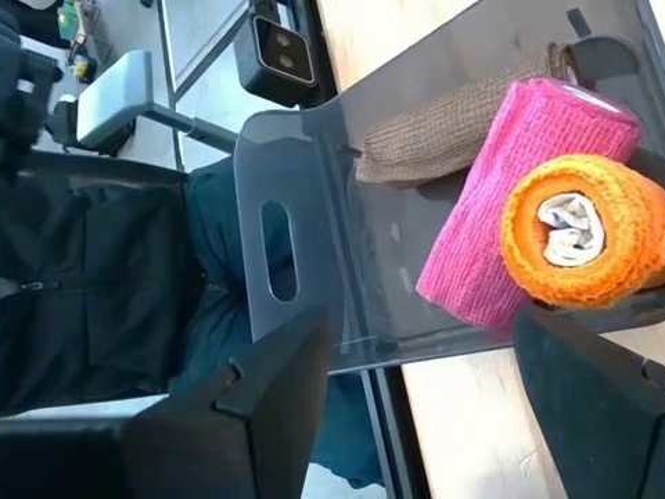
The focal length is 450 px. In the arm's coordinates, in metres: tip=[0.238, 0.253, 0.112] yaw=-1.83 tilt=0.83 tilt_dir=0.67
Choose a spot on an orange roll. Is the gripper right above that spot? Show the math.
Orange roll: pixel (583, 228)
Where the gripper would land: (587, 309)
Error right in the picture ≈ 0.031 m
Error up in the picture ≈ 0.023 m
Picture right, in the arm's axes = (cos(yaw), sin(yaw)) = (cos(-1.83), sin(-1.83)) = (-0.256, -0.967)
Picture up, in the arm's axes = (-sin(yaw), cos(yaw)) = (0.967, -0.256)
Move = error right × picture right + error up × picture up = 0.031 × (-0.256, -0.967) + 0.023 × (0.967, -0.256) = (0.014, -0.036) m
Goal = tip + move = (0.238, 0.253) + (0.014, -0.036) = (0.252, 0.217) m
Distance to move = √(0.014² + (-0.036)²) = 0.039 m
Lined up (within 0.02 m)? 0.039 ≥ 0.02, so no
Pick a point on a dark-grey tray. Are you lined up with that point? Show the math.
Dark-grey tray: pixel (358, 300)
Where the gripper would land: (587, 309)
Error right in the picture ≈ -0.132 m
Error up in the picture ≈ 0.002 m
Picture right, in the arm's axes = (cos(yaw), sin(yaw)) = (cos(-1.83), sin(-1.83)) = (-0.256, -0.967)
Picture up, in the arm's axes = (-sin(yaw), cos(yaw)) = (0.967, -0.256)
Move = error right × picture right + error up × picture up = -0.132 × (-0.256, -0.967) + 0.002 × (0.967, -0.256) = (0.036, 0.127) m
Goal = tip + move = (0.238, 0.253) + (0.036, 0.127) = (0.274, 0.380) m
Distance to move = √(0.036² + 0.127²) = 0.132 m
Lined up (within 0.02 m)? 0.132 ≥ 0.02, so no
